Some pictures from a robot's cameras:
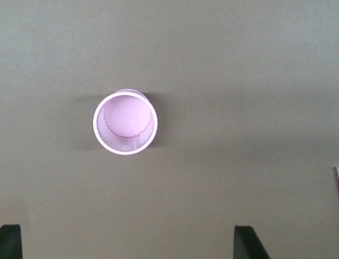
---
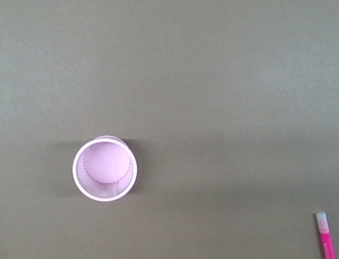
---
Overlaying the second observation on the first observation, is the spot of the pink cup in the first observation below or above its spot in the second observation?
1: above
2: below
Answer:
1
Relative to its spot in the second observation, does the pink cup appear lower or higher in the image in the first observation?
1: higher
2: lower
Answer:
1
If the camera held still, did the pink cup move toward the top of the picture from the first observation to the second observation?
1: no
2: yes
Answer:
1
